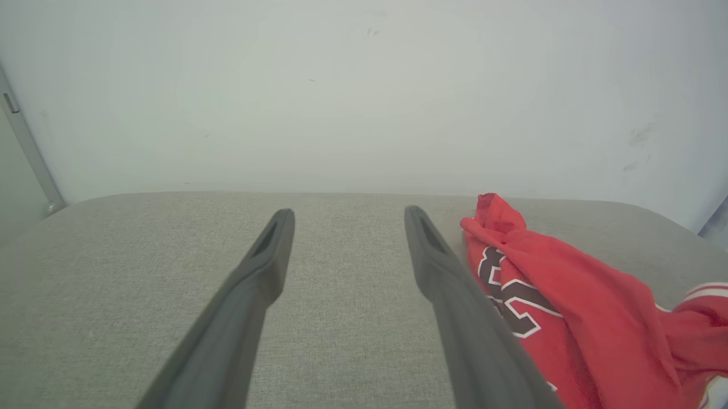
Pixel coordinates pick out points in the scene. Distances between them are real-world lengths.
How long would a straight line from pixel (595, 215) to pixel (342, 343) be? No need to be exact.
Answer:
509 mm.
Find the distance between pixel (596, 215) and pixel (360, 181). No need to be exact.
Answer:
458 mm.
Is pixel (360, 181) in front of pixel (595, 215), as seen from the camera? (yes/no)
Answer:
No.
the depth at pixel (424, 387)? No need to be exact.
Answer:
214 mm.
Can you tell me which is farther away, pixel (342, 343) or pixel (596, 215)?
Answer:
Pixel (596, 215).
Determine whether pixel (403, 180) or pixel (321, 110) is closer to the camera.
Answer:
Pixel (321, 110).
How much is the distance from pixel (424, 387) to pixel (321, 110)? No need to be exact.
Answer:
489 mm.
